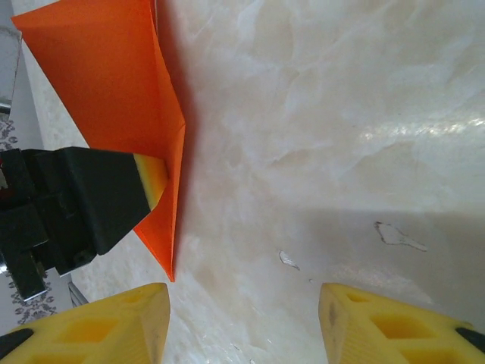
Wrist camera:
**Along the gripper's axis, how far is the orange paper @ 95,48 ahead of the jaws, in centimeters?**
13.4

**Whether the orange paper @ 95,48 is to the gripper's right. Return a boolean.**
false

